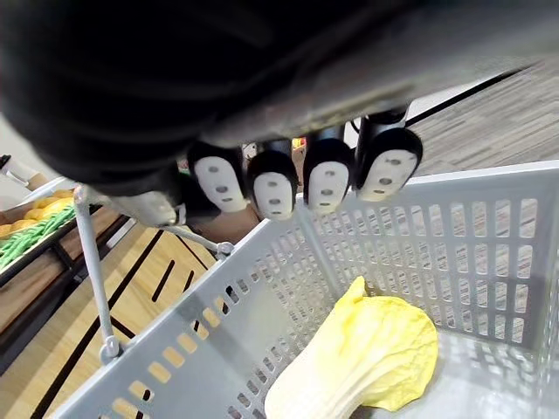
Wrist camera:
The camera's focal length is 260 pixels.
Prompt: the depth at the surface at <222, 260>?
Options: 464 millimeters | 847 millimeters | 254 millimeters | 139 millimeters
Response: 254 millimeters

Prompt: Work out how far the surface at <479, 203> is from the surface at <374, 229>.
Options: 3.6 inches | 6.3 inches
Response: 3.6 inches

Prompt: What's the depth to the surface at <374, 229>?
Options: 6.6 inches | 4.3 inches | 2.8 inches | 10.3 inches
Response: 10.3 inches

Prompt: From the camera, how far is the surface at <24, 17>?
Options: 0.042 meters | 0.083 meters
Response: 0.042 meters

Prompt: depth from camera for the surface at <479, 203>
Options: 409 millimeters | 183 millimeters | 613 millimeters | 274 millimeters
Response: 183 millimeters

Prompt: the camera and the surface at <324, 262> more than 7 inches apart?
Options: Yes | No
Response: Yes

